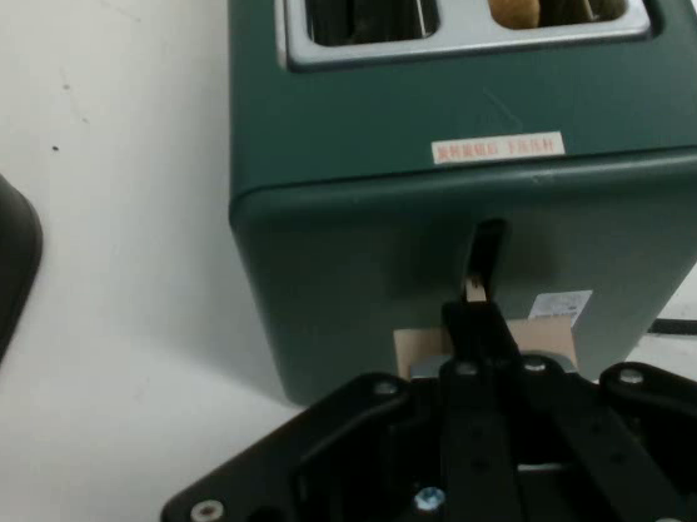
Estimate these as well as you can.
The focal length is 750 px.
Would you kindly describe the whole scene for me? A dark green toaster with a silver-framed top stands on a white surface, with something brown visible in one of its slots. A black gripper reaches in from the bottom of the view towards the slot on the toaster's side. Part of a black object shows at the left edge, and a black strip that may be a cable is at the right.
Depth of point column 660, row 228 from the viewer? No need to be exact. 20 cm
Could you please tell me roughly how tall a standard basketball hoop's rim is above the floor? A standard basketball rim is about 3.05 metres, or 10 feet, above the floor.
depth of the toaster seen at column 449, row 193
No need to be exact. 18 cm
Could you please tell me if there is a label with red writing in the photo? Yes, there is a small white label with red writing on the green appliance.
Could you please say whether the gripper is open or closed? The gripper looks closed or nearly closed, with its fingertips close together.
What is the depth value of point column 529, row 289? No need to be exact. 22 cm
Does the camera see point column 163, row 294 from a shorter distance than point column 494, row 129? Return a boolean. false
